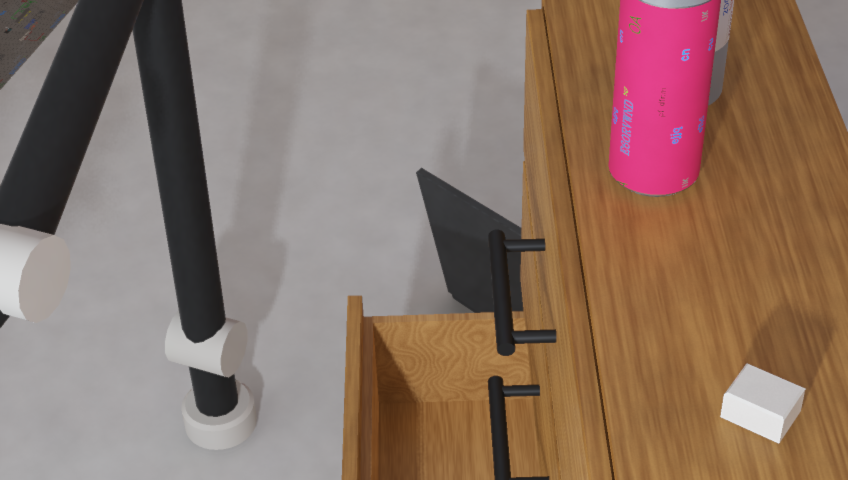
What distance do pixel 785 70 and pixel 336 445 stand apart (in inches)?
25.90

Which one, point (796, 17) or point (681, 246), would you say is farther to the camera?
point (796, 17)

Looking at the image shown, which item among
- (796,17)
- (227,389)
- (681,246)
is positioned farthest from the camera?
(227,389)

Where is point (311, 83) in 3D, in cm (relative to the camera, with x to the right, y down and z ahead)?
(-14.6, -20.4, 187.9)

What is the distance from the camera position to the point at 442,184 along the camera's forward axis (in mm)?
1398

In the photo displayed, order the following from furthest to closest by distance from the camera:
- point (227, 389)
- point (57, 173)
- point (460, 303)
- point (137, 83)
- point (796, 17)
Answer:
point (137, 83) → point (460, 303) → point (227, 389) → point (796, 17) → point (57, 173)

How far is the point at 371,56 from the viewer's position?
6.307ft

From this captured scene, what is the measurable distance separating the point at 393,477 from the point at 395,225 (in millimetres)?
512

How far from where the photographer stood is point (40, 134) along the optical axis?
91.8 cm

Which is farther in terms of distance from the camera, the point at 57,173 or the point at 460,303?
the point at 460,303

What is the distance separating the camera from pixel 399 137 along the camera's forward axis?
1786 mm

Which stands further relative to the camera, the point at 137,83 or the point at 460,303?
the point at 137,83

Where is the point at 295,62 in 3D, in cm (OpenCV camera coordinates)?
(-17.1, -23.6, 191.7)

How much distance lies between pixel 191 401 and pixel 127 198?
383 mm

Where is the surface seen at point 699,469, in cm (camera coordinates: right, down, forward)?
(13.0, 10.8, 68.1)

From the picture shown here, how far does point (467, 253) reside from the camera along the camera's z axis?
4.773 feet

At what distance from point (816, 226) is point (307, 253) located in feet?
2.918

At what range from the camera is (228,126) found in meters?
1.813

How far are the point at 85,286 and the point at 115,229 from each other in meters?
0.098

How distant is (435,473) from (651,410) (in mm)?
508

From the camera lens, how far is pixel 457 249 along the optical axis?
146.6 centimetres

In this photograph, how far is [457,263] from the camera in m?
1.490

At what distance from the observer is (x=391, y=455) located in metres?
1.211
